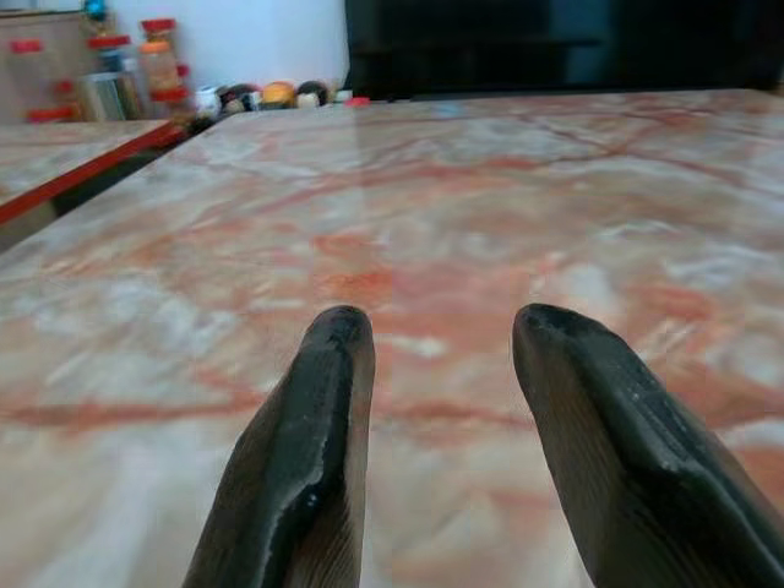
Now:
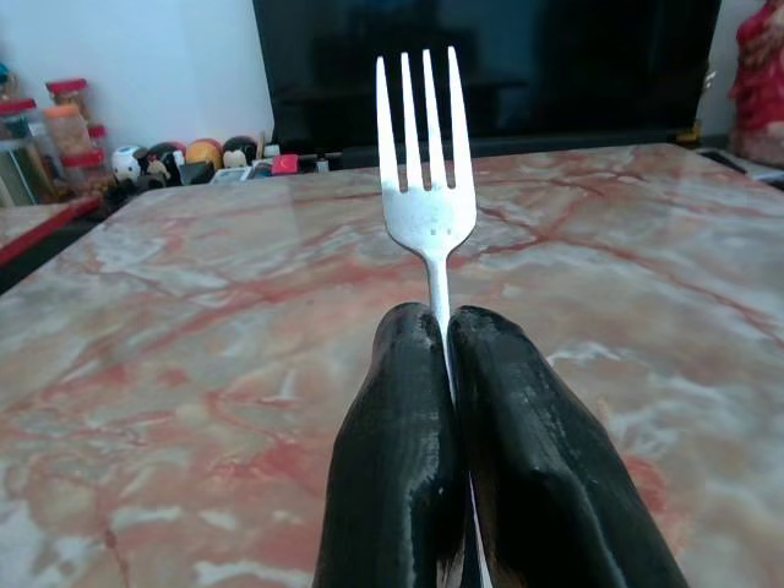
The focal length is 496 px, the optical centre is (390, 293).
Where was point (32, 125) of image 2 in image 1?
[126, 61]
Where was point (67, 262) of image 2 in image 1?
[178, 158]
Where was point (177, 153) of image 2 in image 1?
[254, 94]
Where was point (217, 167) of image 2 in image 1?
[292, 106]
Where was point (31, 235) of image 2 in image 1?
[139, 142]
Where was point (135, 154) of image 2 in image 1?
[217, 92]
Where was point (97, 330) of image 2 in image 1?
[213, 199]
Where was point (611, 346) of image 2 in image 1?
[673, 223]
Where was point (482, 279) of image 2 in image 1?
[553, 178]
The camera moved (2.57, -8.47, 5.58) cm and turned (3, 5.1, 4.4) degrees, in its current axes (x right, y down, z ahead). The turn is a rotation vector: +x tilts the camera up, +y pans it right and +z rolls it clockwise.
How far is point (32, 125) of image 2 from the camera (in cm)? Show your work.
Match in image 1: (126, 61)
Lens distortion: small
Corrected for the turn = (126, 61) rotated by (-3, -5.1, -4.4) degrees = (56, 103)
Shift in x = 56 - 32 = 24 px
Pixels from centre = 56 - 390 = -334 px
Depth = (focal length * move right - pixels from centre * move ahead) / shift = (496 * 2.57 - (-334) * 5.58) / 24 = (1274.72 - (-1863.72)) / 24 = 3138.44 / 24 = 130.8 cm
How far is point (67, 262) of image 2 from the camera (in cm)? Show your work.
Match in image 1: (178, 158)
Lens distortion: small
Corrected for the turn = (178, 158) rotated by (-3, -5.1, -4.4) degrees = (117, 199)
Shift in y = 199 - 262 = -63 px
Pixels from centre = 199 - 293 = -94 px
Depth = (focal length * move down - pixels from centre * move ahead) / shift = (496 * (-8.47) - (-94) * 5.58) / (-63) = (-4201.12 - (-524.52)) / (-63) = -3676.6 / (-63) = 58.4 cm
